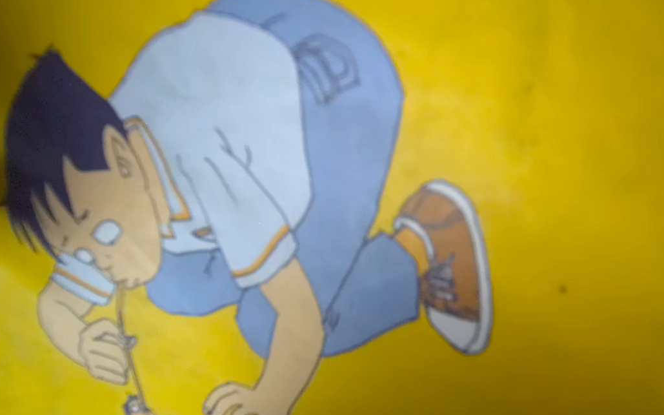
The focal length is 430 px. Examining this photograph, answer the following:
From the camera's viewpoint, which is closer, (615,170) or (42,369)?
(615,170)

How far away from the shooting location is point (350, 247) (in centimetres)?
6.4

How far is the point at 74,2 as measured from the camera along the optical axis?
0.236 ft

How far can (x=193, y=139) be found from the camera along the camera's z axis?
0.228 ft

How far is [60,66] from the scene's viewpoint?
76mm

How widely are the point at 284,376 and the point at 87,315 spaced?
43mm

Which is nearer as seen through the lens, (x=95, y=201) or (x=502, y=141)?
(x=502, y=141)

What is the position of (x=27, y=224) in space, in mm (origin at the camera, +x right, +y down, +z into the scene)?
(-57, 4, 89)

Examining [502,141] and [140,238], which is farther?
[140,238]

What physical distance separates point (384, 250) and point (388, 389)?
0.074 ft

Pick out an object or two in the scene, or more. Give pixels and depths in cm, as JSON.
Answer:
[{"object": "yellow book", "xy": [601, 151], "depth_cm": 4.9}]

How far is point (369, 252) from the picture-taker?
6.3cm

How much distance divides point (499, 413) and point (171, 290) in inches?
2.30

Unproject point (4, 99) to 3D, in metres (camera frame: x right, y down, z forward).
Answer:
(-0.056, -0.017, 0.082)

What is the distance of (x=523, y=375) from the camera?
5.8 centimetres

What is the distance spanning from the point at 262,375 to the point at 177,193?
33 mm

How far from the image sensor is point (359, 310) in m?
0.066

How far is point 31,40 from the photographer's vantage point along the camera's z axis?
0.077 m
